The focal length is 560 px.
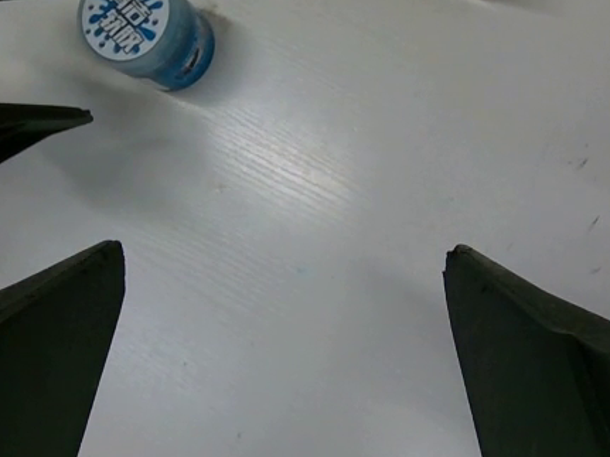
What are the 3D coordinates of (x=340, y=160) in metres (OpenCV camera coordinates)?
(0.024, -0.045, 0.368)

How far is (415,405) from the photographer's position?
1.185 feet

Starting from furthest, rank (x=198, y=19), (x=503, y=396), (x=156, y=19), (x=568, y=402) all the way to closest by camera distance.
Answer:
1. (x=198, y=19)
2. (x=156, y=19)
3. (x=503, y=396)
4. (x=568, y=402)

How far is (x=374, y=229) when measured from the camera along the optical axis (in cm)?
36.5

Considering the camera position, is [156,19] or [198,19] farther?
[198,19]

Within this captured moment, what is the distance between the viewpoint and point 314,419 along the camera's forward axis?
374mm

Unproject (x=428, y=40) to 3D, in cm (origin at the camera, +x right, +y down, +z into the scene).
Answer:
(8.1, -12.3, 35.6)

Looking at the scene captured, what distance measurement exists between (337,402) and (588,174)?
214 mm

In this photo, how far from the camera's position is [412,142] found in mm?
359

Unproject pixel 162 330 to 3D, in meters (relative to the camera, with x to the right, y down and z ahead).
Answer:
(-0.100, 0.071, 0.395)

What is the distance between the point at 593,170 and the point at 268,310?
0.739 ft

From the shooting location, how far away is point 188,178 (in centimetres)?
39.0

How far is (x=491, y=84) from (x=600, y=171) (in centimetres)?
8.5

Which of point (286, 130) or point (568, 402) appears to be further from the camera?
point (286, 130)

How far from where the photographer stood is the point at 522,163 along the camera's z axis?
0.345 meters

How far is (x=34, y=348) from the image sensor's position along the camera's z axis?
0.338 ft

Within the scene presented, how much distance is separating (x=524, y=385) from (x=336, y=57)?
306 mm

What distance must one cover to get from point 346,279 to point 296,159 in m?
0.087

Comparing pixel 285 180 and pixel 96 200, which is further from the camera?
pixel 96 200

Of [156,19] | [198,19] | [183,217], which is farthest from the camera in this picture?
[183,217]

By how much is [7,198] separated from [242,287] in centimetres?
19.8

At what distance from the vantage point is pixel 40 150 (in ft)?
1.357

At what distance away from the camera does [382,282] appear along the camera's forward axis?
36.4cm
